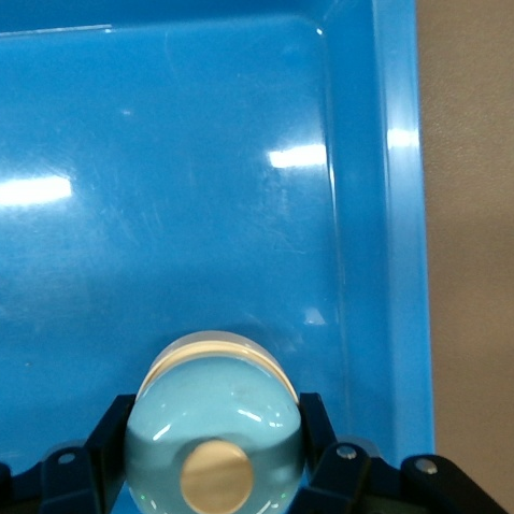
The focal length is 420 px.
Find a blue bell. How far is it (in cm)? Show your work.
Position in the image: (212, 429)
Opposite edges: (127, 423), (301, 423)
Apparent span = 301 - 127 = 174 px
Actual span ≈ 5.3 cm
Distance = focal length * actual span / apparent span = 420 * 5.3 / 174 = 12.8 cm
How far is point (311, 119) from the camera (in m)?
0.16
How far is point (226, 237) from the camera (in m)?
0.17
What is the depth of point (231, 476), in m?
0.12
